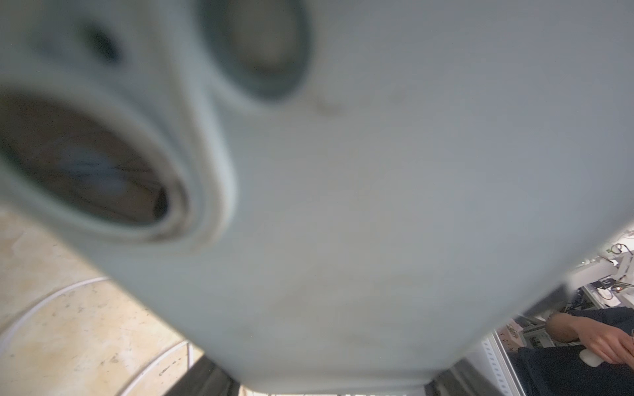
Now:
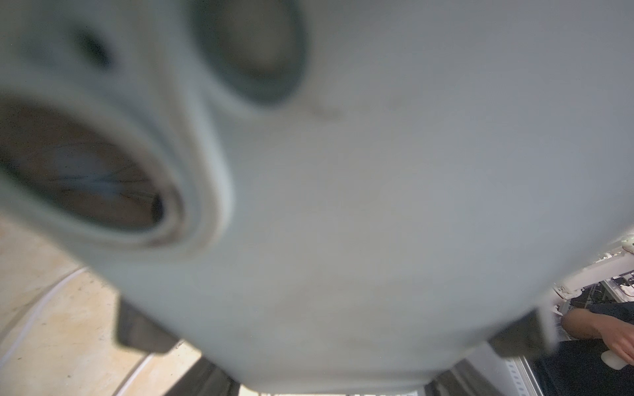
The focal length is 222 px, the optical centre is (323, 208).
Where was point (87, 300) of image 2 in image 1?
[63, 328]
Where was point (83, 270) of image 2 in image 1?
[61, 295]
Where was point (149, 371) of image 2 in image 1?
out of view
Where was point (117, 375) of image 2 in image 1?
out of view
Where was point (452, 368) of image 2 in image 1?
on the gripper
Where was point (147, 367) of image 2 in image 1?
out of view
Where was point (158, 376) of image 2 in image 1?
out of view
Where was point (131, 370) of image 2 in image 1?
out of view
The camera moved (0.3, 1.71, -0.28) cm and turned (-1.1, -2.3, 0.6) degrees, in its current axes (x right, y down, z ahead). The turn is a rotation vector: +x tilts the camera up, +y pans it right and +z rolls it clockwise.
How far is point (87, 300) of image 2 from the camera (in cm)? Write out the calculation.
In image 1: (63, 328)
Lens distortion: small, but non-square pixels can throw off triangulation
Estimated depth ≈ 22.0 cm
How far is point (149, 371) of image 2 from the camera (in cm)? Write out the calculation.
In image 1: out of view, so can't triangulate
Estimated depth ≈ 21.6 cm
